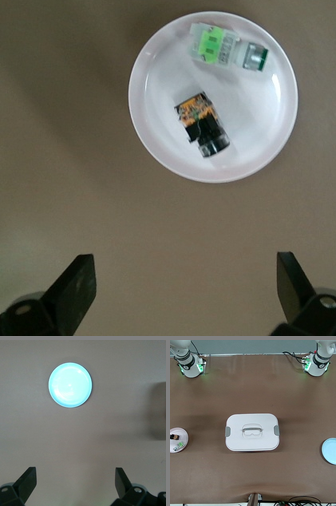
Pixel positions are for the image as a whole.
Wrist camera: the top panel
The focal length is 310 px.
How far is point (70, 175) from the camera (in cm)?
40.4
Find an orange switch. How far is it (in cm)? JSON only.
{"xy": [203, 124], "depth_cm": 32.9}
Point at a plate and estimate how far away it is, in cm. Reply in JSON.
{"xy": [159, 100], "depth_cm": 35.6}
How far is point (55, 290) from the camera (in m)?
0.115
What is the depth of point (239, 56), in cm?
30.4
